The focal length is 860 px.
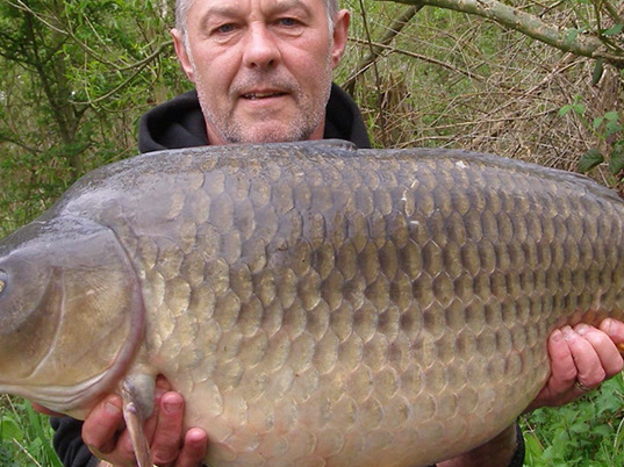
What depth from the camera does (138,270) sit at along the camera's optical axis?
44.1 inches

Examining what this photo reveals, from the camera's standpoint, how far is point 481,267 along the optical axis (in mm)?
1242

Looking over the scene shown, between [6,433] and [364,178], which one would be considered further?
[6,433]

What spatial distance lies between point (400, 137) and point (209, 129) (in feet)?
8.23

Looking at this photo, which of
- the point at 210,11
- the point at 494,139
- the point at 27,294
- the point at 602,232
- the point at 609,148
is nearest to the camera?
the point at 27,294

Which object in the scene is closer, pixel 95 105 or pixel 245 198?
pixel 245 198

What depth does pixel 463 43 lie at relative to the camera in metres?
4.09

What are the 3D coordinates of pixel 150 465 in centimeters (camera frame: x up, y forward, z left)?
(-30, 113, 21)

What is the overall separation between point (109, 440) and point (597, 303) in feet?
2.52

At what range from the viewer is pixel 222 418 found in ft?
3.73

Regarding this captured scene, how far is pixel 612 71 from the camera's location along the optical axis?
297cm

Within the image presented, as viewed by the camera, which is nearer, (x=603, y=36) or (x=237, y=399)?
(x=237, y=399)

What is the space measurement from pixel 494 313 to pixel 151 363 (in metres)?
0.50

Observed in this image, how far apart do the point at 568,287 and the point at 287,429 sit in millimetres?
495

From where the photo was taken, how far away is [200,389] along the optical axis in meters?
1.12

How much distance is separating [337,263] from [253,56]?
0.79 meters

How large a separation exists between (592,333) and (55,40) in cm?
613

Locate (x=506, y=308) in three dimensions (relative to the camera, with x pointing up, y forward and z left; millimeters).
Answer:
(-111, 1257, -287)

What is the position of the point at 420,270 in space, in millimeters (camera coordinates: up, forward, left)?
(-52, 1208, -153)

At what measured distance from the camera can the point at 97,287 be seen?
3.62 ft

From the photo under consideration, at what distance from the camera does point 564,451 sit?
2.32 m

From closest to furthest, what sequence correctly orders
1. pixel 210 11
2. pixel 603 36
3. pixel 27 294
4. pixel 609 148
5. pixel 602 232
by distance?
pixel 27 294 < pixel 602 232 < pixel 210 11 < pixel 603 36 < pixel 609 148

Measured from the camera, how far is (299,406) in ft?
3.74
